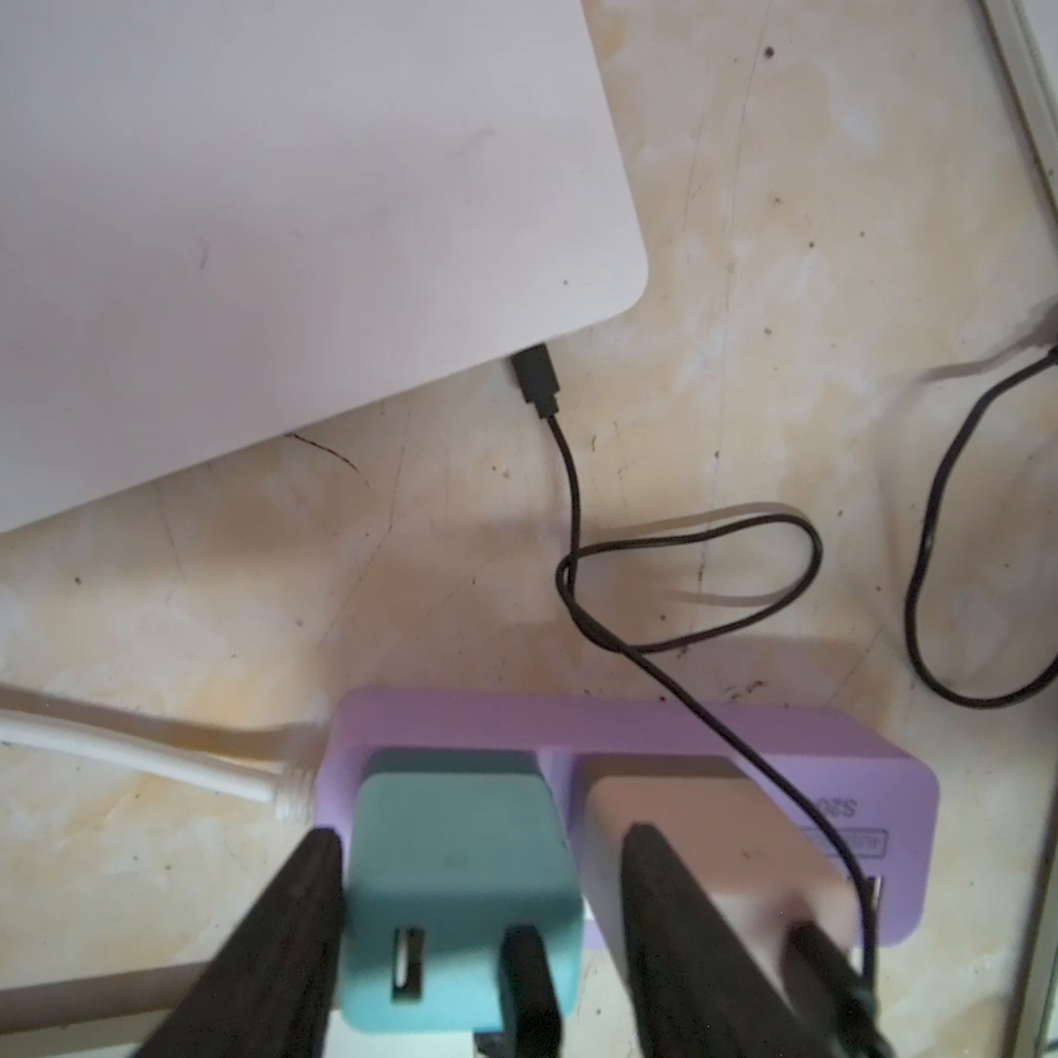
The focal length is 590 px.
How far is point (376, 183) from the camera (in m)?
0.137
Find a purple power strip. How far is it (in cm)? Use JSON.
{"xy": [873, 787], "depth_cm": 14.8}
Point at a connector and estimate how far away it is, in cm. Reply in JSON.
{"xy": [532, 365], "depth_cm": 15.1}
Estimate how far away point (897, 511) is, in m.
0.175
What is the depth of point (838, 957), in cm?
9.3
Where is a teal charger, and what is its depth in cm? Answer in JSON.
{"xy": [462, 865], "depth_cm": 9.4}
